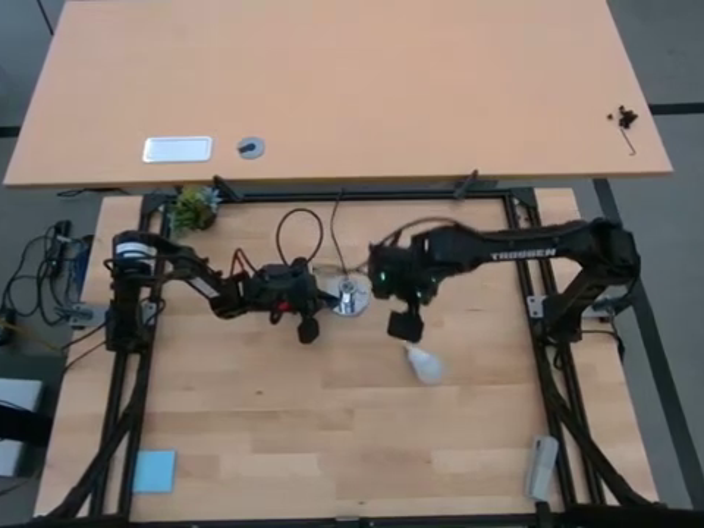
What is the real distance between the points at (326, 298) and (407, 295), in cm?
25.8
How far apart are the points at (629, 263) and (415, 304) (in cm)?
34.0
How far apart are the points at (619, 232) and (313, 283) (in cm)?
54.7
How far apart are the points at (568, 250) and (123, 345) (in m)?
0.82
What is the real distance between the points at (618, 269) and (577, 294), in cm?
15.3
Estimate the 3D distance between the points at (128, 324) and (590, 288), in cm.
82.9
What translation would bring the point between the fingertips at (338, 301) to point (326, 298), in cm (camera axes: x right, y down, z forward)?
-2.6, -0.8, -1.3
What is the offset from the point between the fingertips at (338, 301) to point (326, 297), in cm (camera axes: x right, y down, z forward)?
-2.6, -1.1, -1.9
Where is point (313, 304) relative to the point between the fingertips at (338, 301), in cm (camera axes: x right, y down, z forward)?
-5.4, 0.2, -5.8
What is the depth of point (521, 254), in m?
0.68
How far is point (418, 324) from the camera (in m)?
0.83
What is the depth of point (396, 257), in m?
0.75
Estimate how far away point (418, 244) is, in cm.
75.6
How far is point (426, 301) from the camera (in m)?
0.85
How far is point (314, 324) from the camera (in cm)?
97.0
